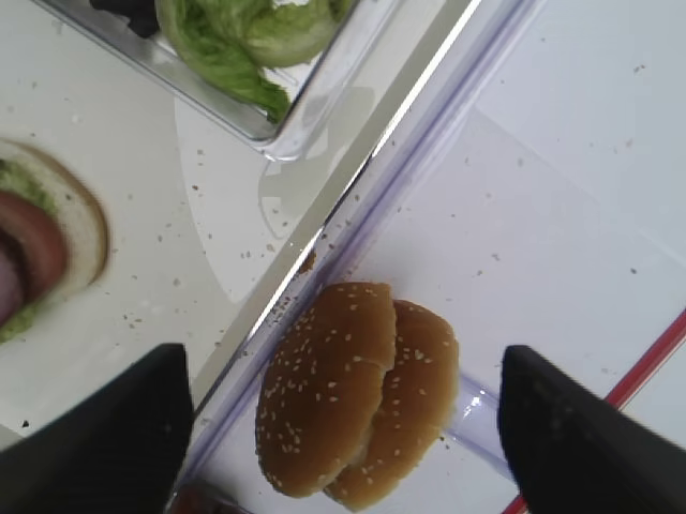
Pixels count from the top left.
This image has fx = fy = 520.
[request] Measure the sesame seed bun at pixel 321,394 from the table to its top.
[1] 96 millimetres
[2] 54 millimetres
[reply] [1] 96 millimetres
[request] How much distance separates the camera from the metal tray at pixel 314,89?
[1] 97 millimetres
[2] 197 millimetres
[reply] [2] 197 millimetres
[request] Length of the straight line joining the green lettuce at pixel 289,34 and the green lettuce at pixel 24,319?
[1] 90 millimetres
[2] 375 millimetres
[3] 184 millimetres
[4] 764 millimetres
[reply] [3] 184 millimetres
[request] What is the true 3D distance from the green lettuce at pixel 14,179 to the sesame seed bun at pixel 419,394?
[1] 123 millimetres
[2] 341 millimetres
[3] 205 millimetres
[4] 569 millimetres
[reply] [3] 205 millimetres
